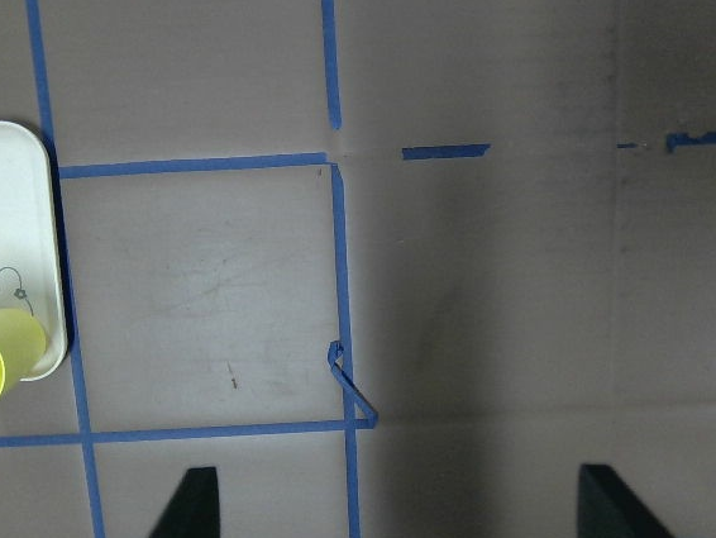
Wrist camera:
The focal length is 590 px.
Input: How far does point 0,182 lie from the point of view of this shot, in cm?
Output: I'd say 49.0 centimeters.
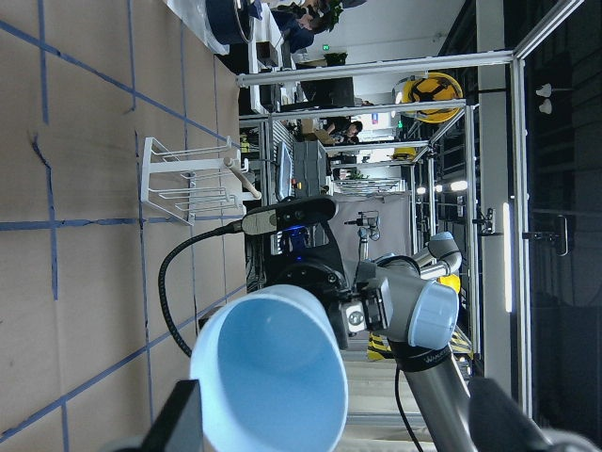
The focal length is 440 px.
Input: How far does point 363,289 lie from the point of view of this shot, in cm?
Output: I'd say 30.5 centimeters.
